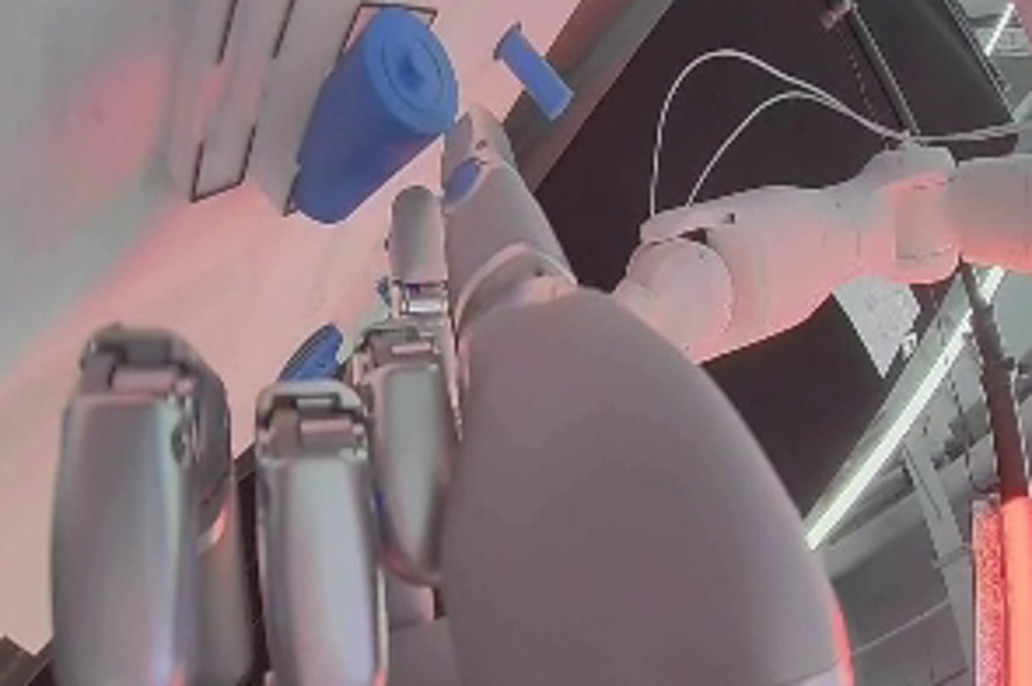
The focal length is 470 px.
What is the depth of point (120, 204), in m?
0.100
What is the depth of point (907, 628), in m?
2.153
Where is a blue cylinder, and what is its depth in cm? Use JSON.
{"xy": [393, 89], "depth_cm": 11.7}
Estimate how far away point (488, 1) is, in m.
0.197
